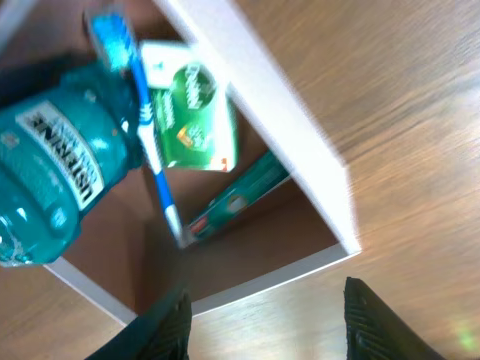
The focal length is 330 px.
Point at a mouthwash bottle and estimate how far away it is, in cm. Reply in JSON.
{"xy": [39, 155], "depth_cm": 15.6}
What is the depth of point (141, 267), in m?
0.28
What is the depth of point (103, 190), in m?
0.20
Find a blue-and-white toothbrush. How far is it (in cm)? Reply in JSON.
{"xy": [113, 38], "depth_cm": 19.3}
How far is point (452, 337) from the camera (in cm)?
34.8
